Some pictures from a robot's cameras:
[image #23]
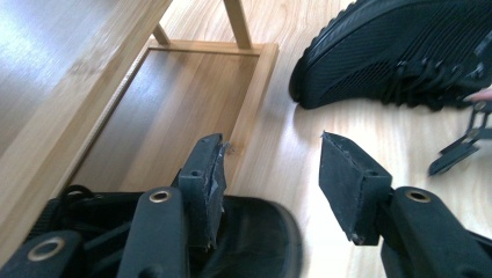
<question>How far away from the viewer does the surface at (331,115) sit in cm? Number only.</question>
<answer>28.2</answer>
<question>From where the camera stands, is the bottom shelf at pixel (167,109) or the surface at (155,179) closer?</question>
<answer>surface at (155,179)</answer>
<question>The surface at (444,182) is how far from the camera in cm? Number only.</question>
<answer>22.7</answer>
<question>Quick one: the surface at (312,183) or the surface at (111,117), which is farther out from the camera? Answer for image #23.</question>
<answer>surface at (111,117)</answer>
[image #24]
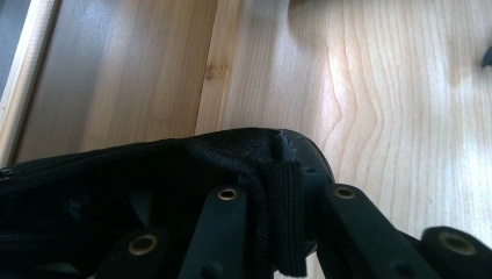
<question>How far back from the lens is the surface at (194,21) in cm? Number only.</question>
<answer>23.2</answer>
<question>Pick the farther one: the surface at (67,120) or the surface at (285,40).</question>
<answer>surface at (67,120)</answer>
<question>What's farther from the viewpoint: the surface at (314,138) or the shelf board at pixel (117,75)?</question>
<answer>shelf board at pixel (117,75)</answer>
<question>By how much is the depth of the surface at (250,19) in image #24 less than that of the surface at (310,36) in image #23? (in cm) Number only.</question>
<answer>12.3</answer>
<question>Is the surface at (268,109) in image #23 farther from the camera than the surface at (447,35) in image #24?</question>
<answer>yes</answer>
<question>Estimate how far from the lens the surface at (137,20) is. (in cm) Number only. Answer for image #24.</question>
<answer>24.7</answer>
